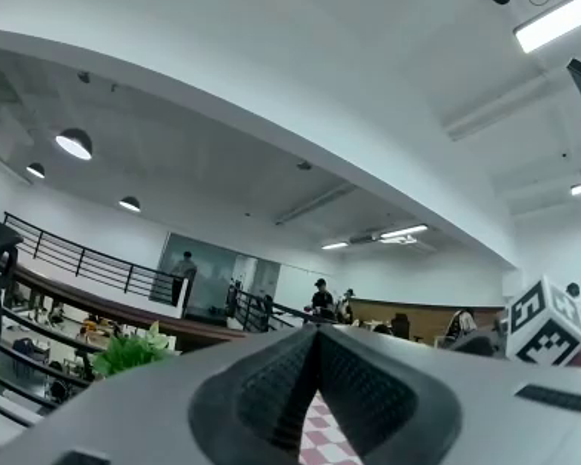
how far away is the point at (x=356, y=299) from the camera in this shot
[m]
It's 6.32 metres away.
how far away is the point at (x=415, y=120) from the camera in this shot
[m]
It's 2.03 metres away.
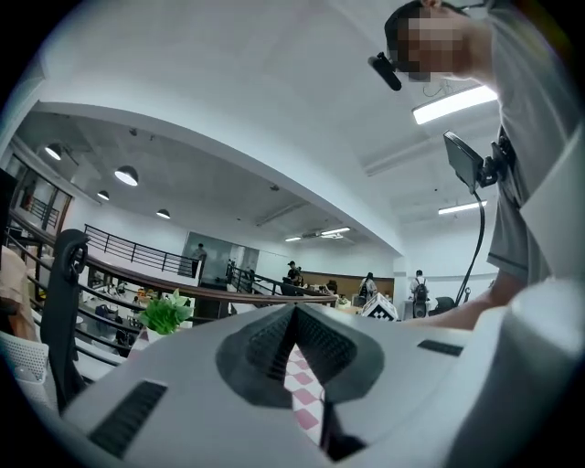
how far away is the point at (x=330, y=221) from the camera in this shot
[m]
It's 5.34 metres away.
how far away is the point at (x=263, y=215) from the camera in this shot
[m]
It's 5.77 metres away.
